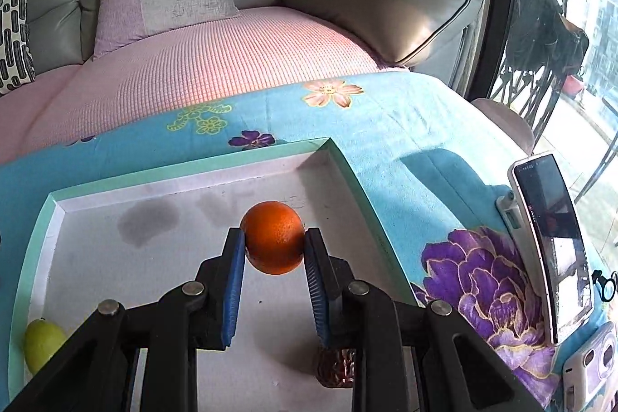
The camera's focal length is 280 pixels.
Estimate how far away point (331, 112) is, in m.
0.32
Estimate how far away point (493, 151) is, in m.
0.25
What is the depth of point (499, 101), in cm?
87.2
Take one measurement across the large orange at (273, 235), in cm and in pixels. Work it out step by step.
Actual span ~ 3.4 cm
Edges: (266, 201), (282, 273)
Span in the image = sqrt((282 - 266)**2 + (273 - 201)**2) = 74 px
